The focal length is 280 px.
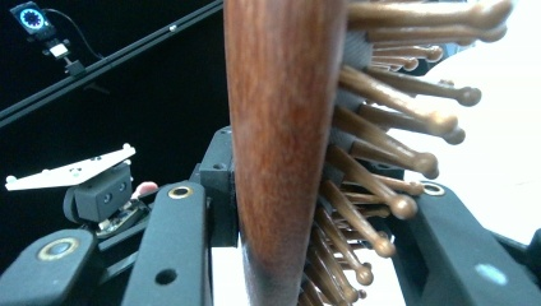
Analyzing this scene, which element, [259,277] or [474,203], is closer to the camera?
[259,277]

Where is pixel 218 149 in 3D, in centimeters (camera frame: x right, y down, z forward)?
(-1.7, -0.1, 9.2)

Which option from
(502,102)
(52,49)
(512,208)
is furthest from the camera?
(52,49)

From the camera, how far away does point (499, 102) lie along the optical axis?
13.15 inches

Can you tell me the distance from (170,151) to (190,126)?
0.134m

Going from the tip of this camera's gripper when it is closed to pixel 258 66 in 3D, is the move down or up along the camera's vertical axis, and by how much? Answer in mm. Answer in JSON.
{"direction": "up", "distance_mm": 21}

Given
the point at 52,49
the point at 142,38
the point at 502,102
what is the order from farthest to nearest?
the point at 142,38 > the point at 52,49 > the point at 502,102

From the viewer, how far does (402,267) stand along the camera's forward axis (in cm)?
7.4

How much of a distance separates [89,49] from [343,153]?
1.143 metres

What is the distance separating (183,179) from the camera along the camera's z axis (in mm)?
1231

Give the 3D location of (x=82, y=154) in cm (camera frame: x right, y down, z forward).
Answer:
(-70.1, 0.8, 102.8)

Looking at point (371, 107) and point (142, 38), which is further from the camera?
point (142, 38)

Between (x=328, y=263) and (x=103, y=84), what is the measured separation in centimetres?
114.7

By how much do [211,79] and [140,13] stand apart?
1.138 ft

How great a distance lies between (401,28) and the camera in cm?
5.4

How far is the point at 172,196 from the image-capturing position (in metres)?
0.074

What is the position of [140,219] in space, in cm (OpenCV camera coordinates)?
(-11.7, 6.1, 25.1)

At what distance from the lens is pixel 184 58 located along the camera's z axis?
3.660 feet

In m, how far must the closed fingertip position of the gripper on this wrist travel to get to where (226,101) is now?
1.173

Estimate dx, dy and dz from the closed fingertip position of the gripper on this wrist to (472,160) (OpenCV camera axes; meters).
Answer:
(0.197, 0.001, 0.167)

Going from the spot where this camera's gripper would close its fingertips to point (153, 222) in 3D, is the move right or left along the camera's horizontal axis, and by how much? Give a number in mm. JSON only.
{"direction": "left", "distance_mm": 36}

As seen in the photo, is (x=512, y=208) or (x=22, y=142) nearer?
(x=512, y=208)

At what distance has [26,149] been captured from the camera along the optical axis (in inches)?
36.97

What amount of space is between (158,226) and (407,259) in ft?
0.207

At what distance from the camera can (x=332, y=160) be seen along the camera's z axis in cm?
6.7

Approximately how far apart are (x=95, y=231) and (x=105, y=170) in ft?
0.172

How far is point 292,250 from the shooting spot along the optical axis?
69mm
